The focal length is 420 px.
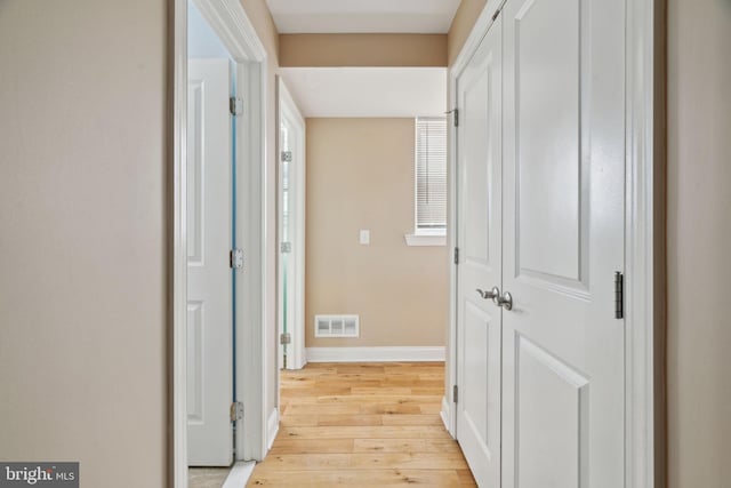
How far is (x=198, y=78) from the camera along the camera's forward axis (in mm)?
1954

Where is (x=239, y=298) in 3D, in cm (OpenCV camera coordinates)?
(-61, 26, 201)

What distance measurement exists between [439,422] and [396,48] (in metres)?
2.25

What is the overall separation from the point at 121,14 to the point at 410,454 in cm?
212

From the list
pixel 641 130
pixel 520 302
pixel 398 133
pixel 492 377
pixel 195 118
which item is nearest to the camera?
pixel 641 130

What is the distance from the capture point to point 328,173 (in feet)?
11.8

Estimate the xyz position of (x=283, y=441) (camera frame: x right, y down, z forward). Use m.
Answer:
(-0.44, 1.06, 2.25)

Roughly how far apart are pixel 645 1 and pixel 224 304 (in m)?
1.84

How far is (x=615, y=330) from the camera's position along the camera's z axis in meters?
0.86

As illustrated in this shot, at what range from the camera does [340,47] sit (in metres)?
2.53

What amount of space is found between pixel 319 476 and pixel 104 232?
5.21 ft

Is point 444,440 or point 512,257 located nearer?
point 512,257

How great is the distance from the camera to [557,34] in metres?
1.13

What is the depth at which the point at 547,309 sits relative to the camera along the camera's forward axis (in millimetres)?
1180

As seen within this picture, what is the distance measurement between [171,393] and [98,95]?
72 cm

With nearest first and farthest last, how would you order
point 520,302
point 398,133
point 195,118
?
1. point 520,302
2. point 195,118
3. point 398,133

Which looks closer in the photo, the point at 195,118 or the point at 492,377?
the point at 492,377

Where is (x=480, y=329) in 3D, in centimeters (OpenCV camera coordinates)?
(51, 38, 184)

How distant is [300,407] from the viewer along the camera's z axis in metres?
2.71

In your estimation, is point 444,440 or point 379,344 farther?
point 379,344

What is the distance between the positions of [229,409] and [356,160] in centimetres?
229

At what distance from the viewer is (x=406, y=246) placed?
3.62 m

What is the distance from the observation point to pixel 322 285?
3.62 meters
